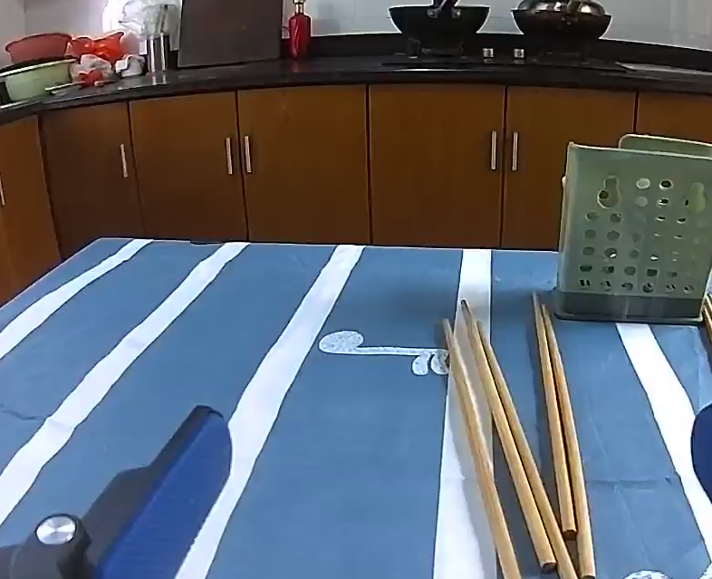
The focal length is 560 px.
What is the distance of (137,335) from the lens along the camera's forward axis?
43.4cm

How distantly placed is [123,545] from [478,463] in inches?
9.36

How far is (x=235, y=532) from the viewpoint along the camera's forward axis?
0.253 meters

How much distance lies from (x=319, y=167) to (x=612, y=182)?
1.244 meters

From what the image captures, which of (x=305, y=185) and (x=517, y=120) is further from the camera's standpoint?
(x=305, y=185)

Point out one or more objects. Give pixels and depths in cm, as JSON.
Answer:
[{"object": "table", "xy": [104, 392], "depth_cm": 36.1}, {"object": "green perforated utensil holder", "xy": [643, 234], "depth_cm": 37.6}, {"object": "kitchen counter", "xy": [466, 66], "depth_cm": 142.7}]

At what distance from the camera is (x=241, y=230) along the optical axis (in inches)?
65.55

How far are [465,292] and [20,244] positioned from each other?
1637 millimetres

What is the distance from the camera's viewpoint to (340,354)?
1.311ft

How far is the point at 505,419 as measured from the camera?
309mm

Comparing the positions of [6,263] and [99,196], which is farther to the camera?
[99,196]

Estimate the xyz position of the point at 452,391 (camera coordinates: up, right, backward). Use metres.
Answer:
(-0.066, 0.060, -0.349)

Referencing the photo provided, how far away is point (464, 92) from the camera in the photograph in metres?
1.398

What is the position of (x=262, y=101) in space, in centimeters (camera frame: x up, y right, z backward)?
(51.4, -27.6, -148.5)

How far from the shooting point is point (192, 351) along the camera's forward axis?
41.0 centimetres

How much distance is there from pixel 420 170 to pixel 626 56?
99.5 cm

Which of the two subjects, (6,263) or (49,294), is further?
(6,263)

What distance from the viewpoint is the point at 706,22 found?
1628mm
